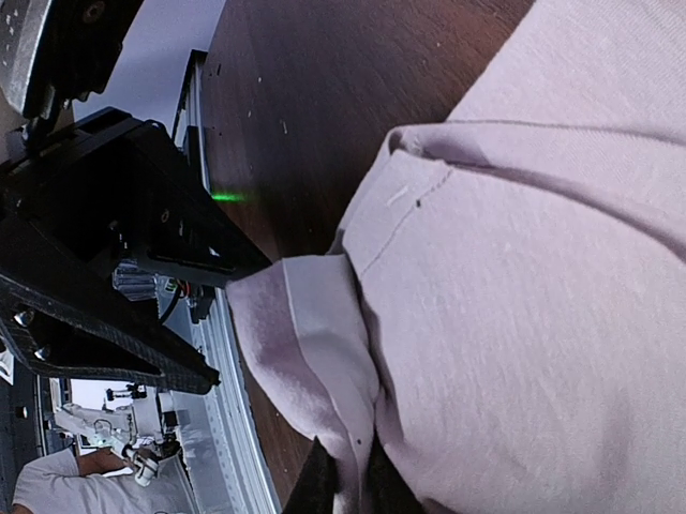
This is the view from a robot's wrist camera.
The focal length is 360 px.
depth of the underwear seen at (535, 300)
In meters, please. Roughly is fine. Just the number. 0.06
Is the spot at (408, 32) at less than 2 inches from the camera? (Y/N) N.
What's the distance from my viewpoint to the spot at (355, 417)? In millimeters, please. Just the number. 84
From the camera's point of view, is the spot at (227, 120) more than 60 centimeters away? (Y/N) N.
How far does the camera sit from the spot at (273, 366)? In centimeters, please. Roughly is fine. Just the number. 9
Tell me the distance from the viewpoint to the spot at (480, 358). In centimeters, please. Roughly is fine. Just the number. 7
